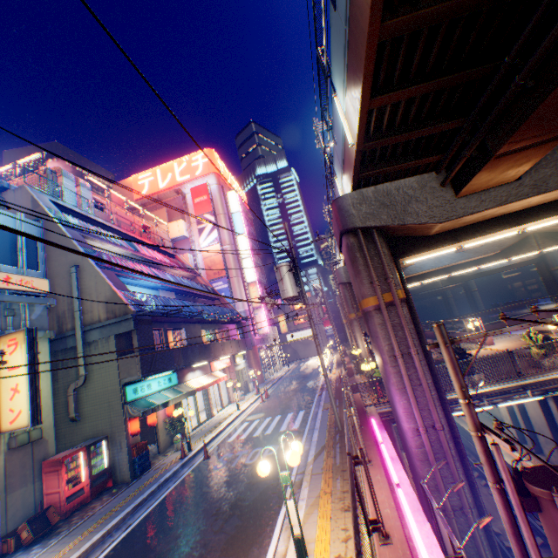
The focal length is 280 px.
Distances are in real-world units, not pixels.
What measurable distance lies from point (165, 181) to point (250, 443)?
123 feet

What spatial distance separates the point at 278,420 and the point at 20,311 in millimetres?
13863

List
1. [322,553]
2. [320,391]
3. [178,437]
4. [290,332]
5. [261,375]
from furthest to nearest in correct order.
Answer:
[290,332]
[261,375]
[320,391]
[178,437]
[322,553]

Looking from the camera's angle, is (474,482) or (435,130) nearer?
(435,130)

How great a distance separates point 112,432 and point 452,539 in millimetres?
13517

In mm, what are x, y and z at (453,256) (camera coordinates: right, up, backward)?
(14362, 1827, -22922)

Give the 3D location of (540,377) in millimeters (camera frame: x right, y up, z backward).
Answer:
(11707, -4436, -12508)

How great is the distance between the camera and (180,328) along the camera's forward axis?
20109mm

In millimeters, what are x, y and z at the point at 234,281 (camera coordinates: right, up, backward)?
(-5652, -280, -35812)

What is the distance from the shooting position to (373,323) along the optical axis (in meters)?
10.8

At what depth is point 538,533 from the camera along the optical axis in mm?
13148

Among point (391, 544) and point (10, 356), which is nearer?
point (391, 544)

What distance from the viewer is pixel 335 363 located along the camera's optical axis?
35188 millimetres

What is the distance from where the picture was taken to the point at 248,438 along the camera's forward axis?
14.7m

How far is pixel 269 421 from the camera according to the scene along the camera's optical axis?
17031 millimetres

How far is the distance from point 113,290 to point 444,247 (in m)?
15.5

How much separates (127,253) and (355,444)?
2058 cm

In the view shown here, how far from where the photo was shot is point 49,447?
11.2 m

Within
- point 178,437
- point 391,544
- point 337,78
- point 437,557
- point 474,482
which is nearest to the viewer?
point 391,544

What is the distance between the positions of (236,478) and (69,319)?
1140cm

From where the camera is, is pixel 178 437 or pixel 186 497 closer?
pixel 186 497

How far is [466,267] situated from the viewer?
23906mm

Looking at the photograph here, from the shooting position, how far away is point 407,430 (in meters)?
9.97
